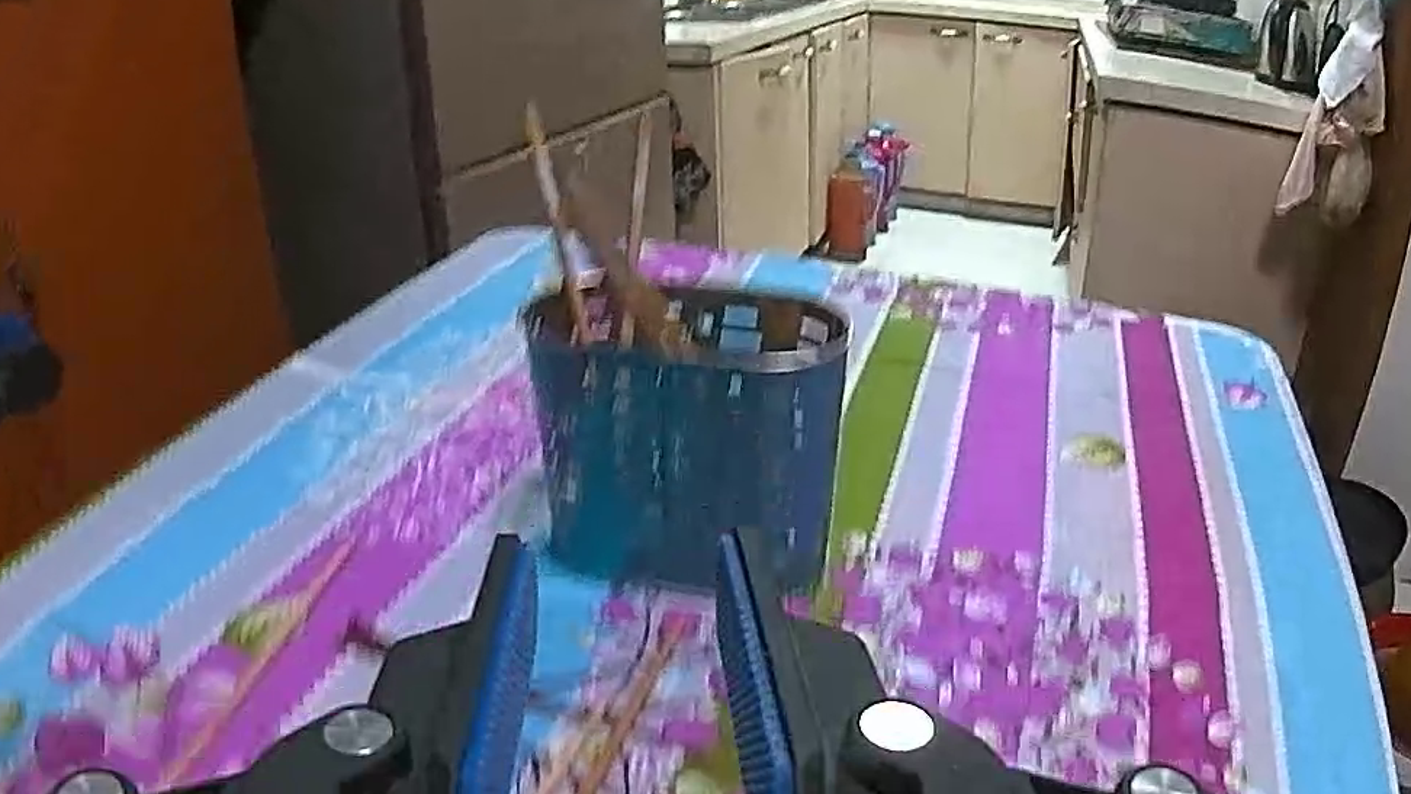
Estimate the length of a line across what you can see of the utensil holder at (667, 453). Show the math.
Actual size ≈ 15.1 cm
Edges: (681, 585), (685, 286)
Size in the image = sqrt((685 - 681)^2 + (585 - 286)^2) = 299 px
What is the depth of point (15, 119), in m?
0.774
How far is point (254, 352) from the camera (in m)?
1.157
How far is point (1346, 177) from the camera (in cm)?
112.2
